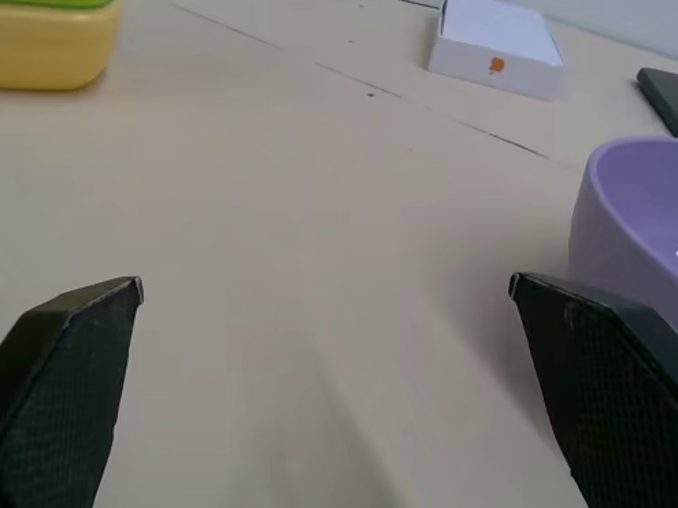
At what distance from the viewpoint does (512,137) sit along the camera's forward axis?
32.8cm

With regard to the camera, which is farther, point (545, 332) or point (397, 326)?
point (397, 326)

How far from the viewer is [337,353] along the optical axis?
0.17 m

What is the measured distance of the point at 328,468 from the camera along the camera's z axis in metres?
0.14

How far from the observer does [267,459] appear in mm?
140

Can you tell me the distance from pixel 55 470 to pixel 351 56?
356 mm

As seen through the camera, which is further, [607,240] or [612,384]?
[607,240]

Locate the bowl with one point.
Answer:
(670,244)

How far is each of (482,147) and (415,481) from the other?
0.21 metres

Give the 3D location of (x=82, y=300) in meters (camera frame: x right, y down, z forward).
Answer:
(-0.038, 0.007, 0.079)

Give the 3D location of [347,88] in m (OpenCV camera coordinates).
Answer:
(0.005, -0.102, 0.336)

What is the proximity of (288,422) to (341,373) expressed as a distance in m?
0.03

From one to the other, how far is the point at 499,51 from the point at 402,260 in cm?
21.7

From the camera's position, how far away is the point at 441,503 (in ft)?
0.45

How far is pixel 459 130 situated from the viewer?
32.0 cm

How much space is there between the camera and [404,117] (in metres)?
0.32

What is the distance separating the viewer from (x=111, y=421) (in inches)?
3.25

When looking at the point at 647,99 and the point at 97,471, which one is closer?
the point at 97,471
